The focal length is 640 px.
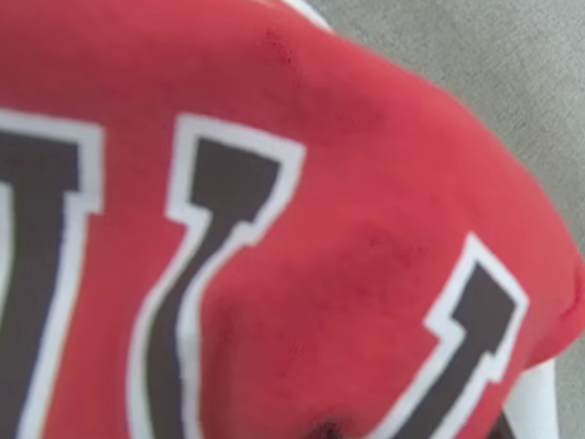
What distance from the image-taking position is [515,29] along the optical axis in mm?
302

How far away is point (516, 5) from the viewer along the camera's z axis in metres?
0.314

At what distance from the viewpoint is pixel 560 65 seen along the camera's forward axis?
11.95 inches

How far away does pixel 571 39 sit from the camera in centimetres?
32.0

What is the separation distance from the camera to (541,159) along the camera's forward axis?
0.871ft

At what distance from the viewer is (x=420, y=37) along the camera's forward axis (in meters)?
0.267

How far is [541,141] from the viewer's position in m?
0.271
